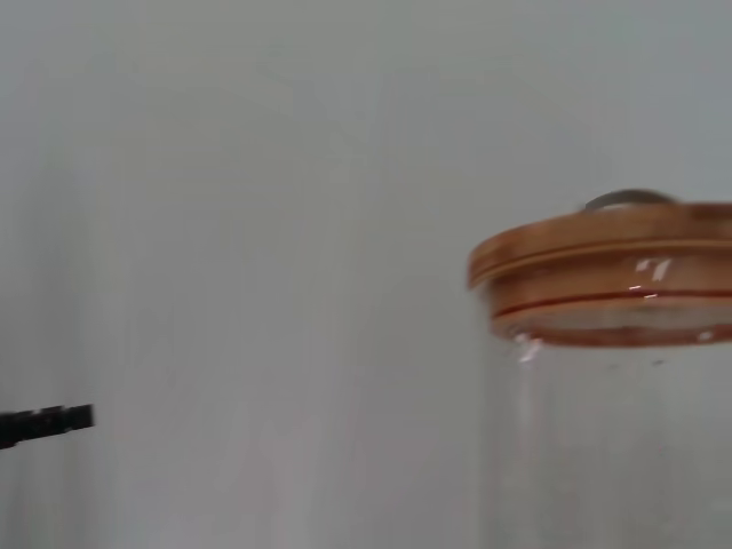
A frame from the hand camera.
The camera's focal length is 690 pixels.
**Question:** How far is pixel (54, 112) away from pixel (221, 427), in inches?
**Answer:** My estimate is 9.8 inches.

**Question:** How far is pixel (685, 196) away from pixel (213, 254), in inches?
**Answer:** My estimate is 11.2 inches.

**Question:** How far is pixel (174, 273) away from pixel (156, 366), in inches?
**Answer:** My estimate is 2.4 inches.

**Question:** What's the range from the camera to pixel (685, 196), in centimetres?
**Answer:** The camera is 39.3 centimetres from pixel (685, 196).

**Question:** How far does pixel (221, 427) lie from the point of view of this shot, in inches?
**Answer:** Approximately 16.7 inches.

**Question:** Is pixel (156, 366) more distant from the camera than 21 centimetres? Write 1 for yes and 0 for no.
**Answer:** 1

